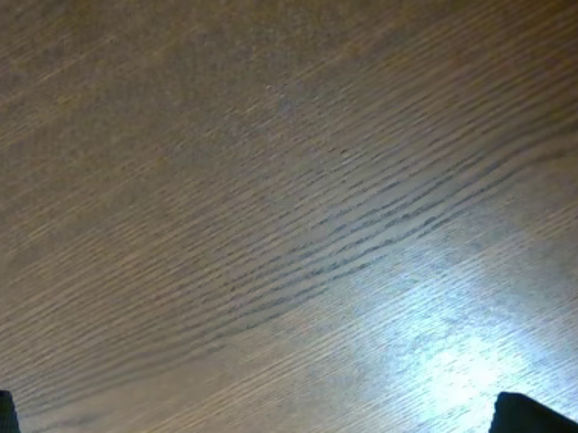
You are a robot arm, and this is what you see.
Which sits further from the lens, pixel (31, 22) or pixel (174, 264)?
pixel (174, 264)
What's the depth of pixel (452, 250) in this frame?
252 millimetres
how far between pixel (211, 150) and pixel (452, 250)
129 millimetres
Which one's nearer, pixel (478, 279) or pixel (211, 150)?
pixel (211, 150)
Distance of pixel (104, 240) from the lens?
221 millimetres
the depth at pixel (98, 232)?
219 millimetres
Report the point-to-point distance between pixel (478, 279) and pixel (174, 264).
153 millimetres
